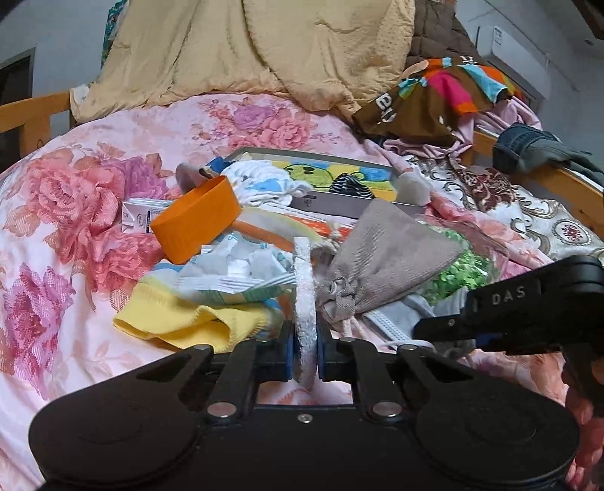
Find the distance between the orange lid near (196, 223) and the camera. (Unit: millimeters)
221 mm
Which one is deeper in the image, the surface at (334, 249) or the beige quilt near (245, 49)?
The beige quilt near (245, 49)
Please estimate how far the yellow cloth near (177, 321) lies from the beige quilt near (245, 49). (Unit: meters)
1.026 m
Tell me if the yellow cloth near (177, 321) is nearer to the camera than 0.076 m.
Nope
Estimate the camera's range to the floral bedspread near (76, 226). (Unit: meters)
0.219 m
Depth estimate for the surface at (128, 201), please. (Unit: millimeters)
280 mm
